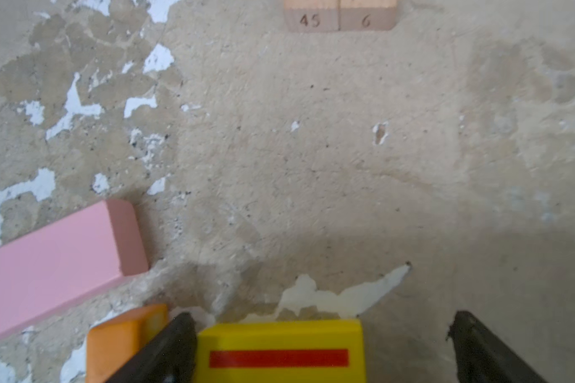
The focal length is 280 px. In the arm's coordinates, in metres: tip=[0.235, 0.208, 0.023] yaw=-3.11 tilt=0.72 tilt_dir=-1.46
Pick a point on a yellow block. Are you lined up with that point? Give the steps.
Yellow block: at (286, 371)
Where the gripper would land if it went straight down: (320, 329)
Error right in the image ≈ -0.010 m
Error up in the image ≈ -0.010 m
Image right, in the arm's axes = (cos(yaw), sin(yaw)) = (cos(-3.11), sin(-3.11)) = (-1.000, -0.032)
Image up, in the arm's axes = (-sin(yaw), cos(yaw)) = (0.032, -1.000)
Move = error right · image right + error up · image up = -0.010 · (-1.000, -0.032) + (-0.010) · (0.032, -1.000) = (0.010, 0.010) m
Target = tip + move = (0.235, 0.208) + (0.010, 0.010) = (0.245, 0.218) m
Length of the move = √(0.010² + 0.010²) = 0.014 m
Lined up (within 0.02 m)? 0.014 < 0.02, so yes
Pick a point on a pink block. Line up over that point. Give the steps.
Pink block: at (51, 269)
Where the gripper would land if it went straight down: (320, 329)
Error right in the image ≈ -0.099 m
Error up in the image ≈ 0.018 m
Image right, in the arm's axes = (cos(yaw), sin(yaw)) = (cos(-3.11), sin(-3.11)) = (-1.000, -0.032)
Image up, in the arm's axes = (-sin(yaw), cos(yaw)) = (0.032, -1.000)
Move = error right · image right + error up · image up = -0.099 · (-1.000, -0.032) + 0.018 · (0.032, -1.000) = (0.100, -0.015) m
Target = tip + move = (0.235, 0.208) + (0.100, -0.015) = (0.335, 0.193) m
Length of the move = √(0.100² + (-0.015)²) = 0.101 m
Lined up already (within 0.02 m)? 0.101 ≥ 0.02, so no
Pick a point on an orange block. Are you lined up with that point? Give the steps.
Orange block: at (118, 338)
Where the gripper would land if it went straight down: (320, 329)
Error right in the image ≈ -0.065 m
Error up in the image ≈ -0.001 m
Image right, in the arm's axes = (cos(yaw), sin(yaw)) = (cos(-3.11), sin(-3.11)) = (-1.000, -0.032)
Image up, in the arm's axes = (-sin(yaw), cos(yaw)) = (0.032, -1.000)
Move = error right · image right + error up · image up = -0.065 · (-1.000, -0.032) + (-0.001) · (0.032, -1.000) = (0.065, 0.003) m
Target = tip + move = (0.235, 0.208) + (0.065, 0.003) = (0.300, 0.211) m
Length of the move = √(0.065² + 0.003²) = 0.065 m
Lined up (within 0.02 m)? 0.065 ≥ 0.02, so no
